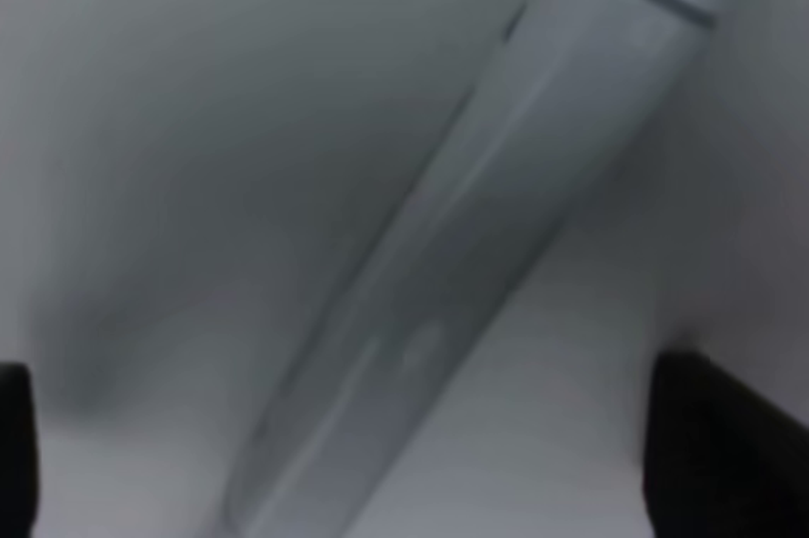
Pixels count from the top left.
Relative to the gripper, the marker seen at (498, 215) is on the right.
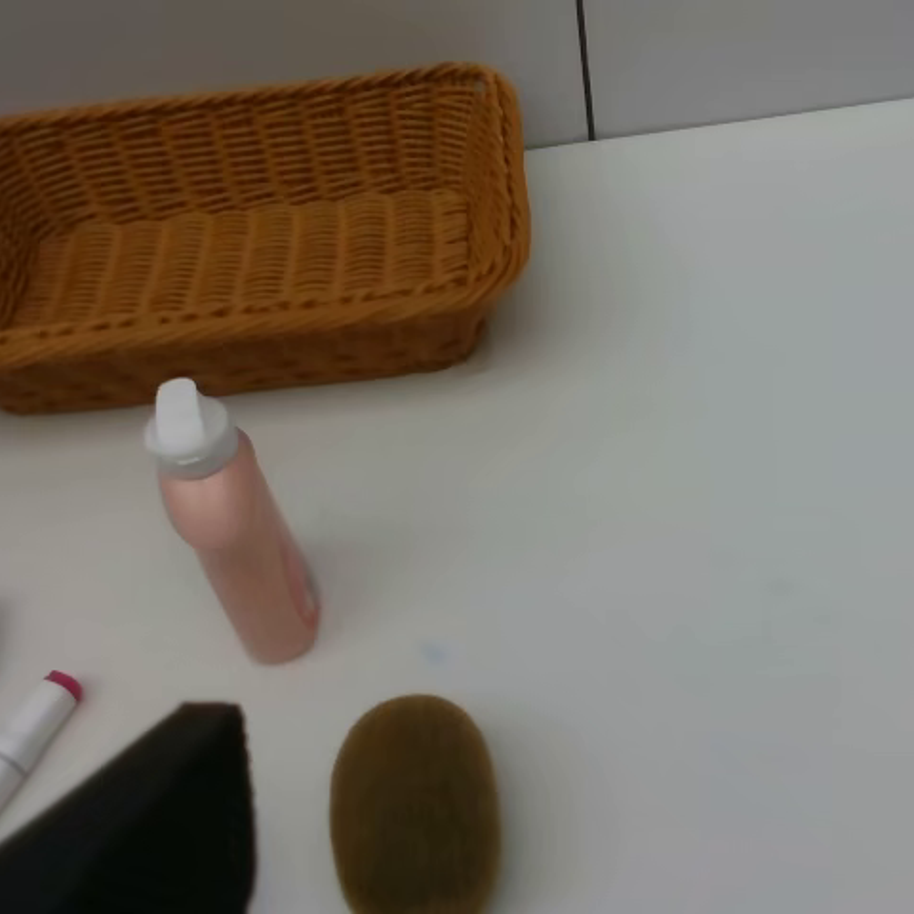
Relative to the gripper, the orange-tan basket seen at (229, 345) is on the left.
